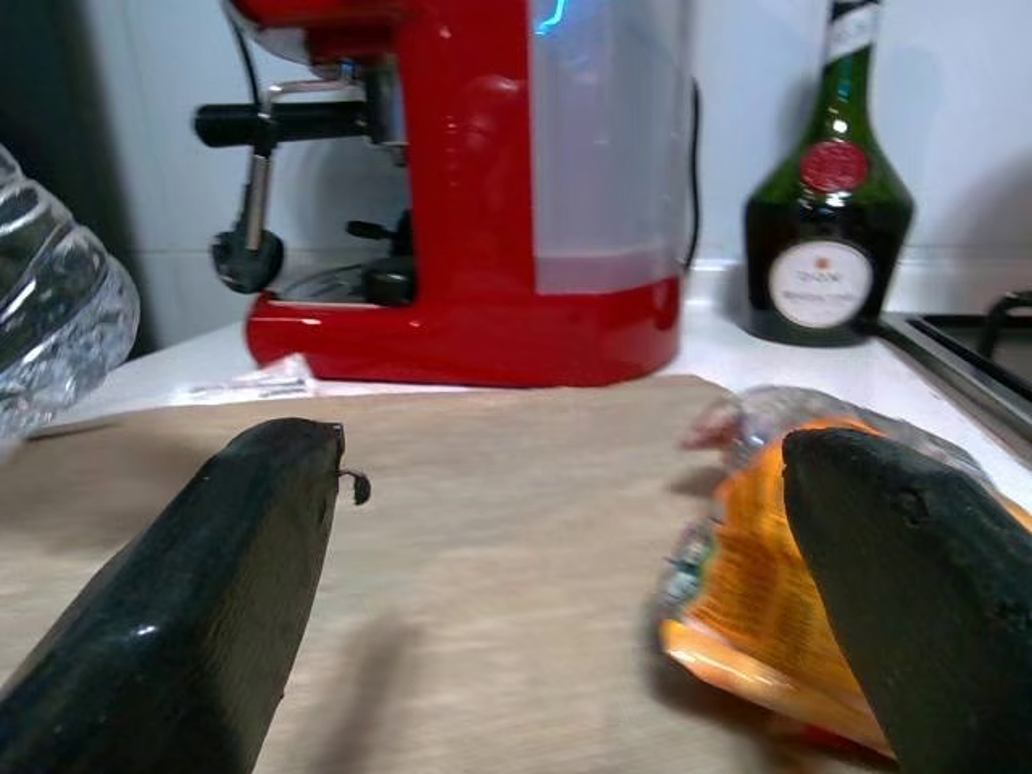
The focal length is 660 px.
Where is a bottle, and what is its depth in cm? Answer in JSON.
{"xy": [829, 216], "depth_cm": 39.9}
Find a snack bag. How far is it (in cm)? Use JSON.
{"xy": [744, 624], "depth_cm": 13.3}
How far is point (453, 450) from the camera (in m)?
0.289
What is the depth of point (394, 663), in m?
0.166
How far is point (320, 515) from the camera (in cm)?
9.1
